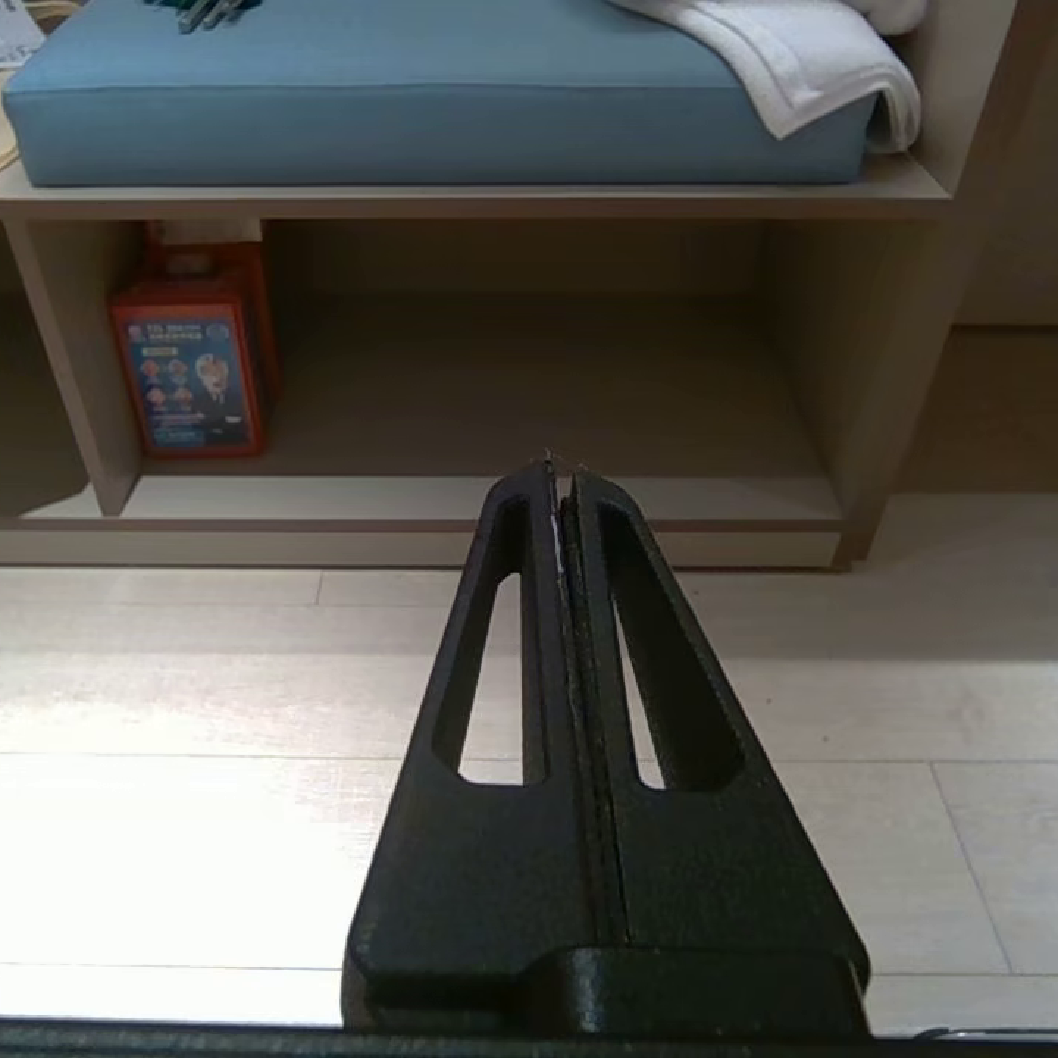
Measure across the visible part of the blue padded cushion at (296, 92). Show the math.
Physical size ≈ 59.1 cm
Edges: (8, 92), (744, 92)
Size in pixels = 744 - 8 = 736 px
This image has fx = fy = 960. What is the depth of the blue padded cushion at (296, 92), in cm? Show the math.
Distance = focal length × physical size / size in pixels = 960 × 59.1 / 736 = 77.1 cm
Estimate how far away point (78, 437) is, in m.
0.956
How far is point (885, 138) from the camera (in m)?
0.823
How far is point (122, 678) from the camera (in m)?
0.955
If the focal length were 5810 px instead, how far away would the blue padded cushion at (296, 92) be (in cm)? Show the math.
Distance = focal length × physical size / size in pixels = 5810 × 59.1 / 736 = 466.5 cm
